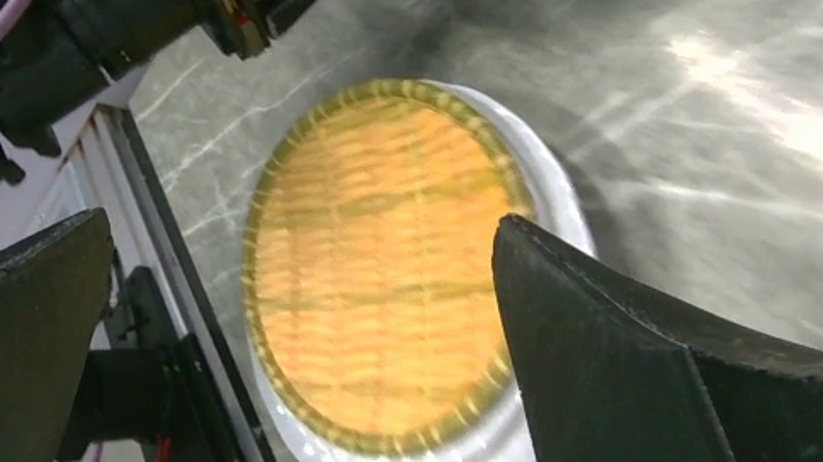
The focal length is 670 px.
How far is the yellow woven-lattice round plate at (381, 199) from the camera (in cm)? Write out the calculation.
Real size ~ 17.7 cm
Edge pixels: (359, 452), (407, 80)
Size in the image = sqrt((407 - 359)**2 + (452 - 80)**2) = 375 px
Depth = focal length * real size / size in the image = 670 * 17.7 / 375 = 31.6 cm
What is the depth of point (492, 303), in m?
0.281
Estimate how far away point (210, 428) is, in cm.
45.1
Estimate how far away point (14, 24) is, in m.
0.294
